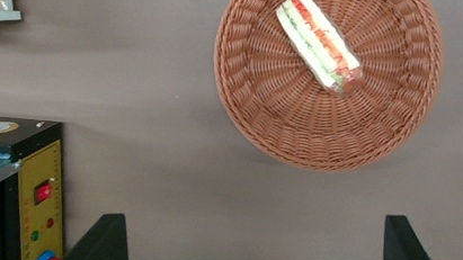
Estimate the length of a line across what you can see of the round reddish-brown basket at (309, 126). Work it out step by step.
Actual span ~ 29.1 cm
Opposite edges: (215, 57), (442, 57)
Span in pixels = 442 - 215 = 227 px
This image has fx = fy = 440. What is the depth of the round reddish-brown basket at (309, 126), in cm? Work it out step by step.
Distance = focal length * actual span / span in pixels = 440 * 29.1 / 227 = 56.4 cm
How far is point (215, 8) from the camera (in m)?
0.613
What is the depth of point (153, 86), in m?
0.634
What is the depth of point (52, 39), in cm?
62.8
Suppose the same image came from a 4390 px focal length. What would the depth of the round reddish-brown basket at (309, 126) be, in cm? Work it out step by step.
Distance = focal length * actual span / span in pixels = 4390 * 29.1 / 227 = 562.8 cm
